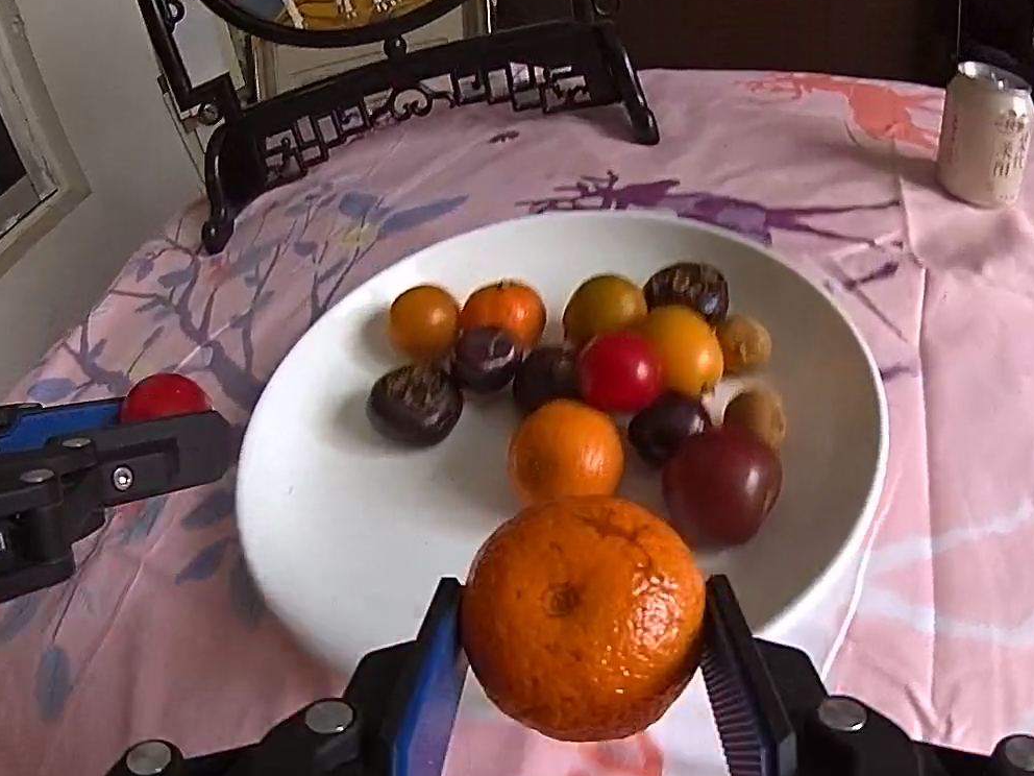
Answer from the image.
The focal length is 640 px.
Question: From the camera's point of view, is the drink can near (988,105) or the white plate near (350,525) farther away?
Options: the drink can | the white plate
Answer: the drink can

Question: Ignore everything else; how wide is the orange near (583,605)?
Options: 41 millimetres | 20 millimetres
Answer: 41 millimetres

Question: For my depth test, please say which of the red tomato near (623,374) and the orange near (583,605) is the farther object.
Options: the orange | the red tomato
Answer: the red tomato

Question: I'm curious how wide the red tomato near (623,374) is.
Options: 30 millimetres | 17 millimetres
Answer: 30 millimetres

